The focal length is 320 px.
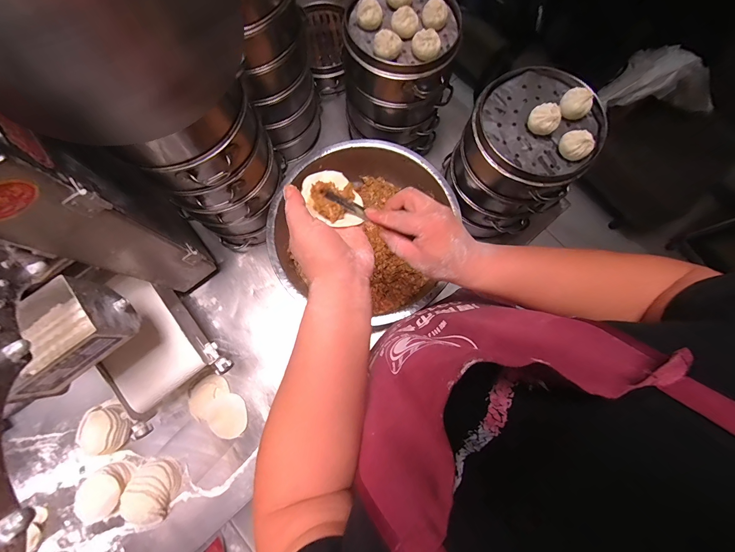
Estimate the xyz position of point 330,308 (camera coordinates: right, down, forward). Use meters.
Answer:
(-0.034, 0.030, 0.292)

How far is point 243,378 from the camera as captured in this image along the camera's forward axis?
62.8cm

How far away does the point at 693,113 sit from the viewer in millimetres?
1350

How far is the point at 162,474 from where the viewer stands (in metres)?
0.569

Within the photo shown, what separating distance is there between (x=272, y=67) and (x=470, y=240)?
0.454 meters

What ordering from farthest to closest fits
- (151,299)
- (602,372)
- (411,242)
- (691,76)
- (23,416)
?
(691,76), (23,416), (151,299), (411,242), (602,372)

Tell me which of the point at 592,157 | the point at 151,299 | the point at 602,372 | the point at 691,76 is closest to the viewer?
the point at 602,372

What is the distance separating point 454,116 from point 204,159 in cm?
61.5

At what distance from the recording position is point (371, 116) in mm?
635

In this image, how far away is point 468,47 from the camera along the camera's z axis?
149.6 centimetres

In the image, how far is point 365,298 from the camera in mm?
313

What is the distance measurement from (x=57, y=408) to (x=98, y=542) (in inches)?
9.90

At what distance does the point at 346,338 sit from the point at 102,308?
13.34 inches

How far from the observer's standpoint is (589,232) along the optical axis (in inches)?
70.29

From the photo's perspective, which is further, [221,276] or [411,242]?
[221,276]

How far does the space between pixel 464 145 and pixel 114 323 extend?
0.576 meters

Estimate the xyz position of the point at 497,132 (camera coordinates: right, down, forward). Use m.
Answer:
(0.196, -0.216, 0.481)

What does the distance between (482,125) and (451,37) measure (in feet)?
0.581

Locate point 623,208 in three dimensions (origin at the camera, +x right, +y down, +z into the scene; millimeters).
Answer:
(1234, -327, 1527)

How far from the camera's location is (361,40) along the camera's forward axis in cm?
51.4

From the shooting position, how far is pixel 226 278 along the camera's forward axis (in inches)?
26.49

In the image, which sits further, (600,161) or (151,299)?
(600,161)

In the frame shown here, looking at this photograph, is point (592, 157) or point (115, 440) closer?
point (592, 157)
